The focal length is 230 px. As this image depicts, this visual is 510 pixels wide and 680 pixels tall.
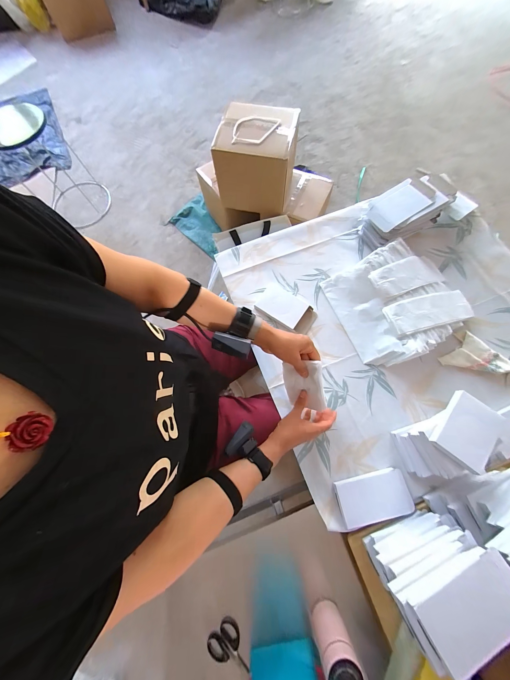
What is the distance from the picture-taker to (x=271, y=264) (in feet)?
2.26

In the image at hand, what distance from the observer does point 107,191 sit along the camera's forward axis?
4.977 ft

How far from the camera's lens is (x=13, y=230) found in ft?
0.61

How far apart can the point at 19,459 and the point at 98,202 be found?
6.221 ft

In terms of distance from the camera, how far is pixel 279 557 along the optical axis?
0.67 m

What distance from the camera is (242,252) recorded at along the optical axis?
0.70 metres

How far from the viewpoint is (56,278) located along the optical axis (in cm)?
20.6

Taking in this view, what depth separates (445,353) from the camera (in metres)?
0.60

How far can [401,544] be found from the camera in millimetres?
436

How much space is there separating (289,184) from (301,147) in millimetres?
693

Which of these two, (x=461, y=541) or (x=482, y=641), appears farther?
(x=461, y=541)

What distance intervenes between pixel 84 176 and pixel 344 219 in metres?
1.77

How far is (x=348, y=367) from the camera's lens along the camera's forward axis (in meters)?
0.60

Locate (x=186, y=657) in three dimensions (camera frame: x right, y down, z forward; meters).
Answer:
(-0.151, 0.705, 0.516)

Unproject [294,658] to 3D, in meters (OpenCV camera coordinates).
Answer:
(0.080, 0.639, 0.466)

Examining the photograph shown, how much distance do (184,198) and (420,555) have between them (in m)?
1.83

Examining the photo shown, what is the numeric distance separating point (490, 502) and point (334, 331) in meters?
0.45

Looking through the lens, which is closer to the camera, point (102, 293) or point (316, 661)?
point (102, 293)

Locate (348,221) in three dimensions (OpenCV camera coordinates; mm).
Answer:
(290, -369, 723)

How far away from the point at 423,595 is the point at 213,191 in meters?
1.46

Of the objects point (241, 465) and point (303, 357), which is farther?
point (303, 357)

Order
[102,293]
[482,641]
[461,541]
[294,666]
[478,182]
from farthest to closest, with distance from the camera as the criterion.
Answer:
[478,182], [294,666], [461,541], [482,641], [102,293]

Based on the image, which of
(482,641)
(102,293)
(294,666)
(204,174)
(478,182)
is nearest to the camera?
(102,293)
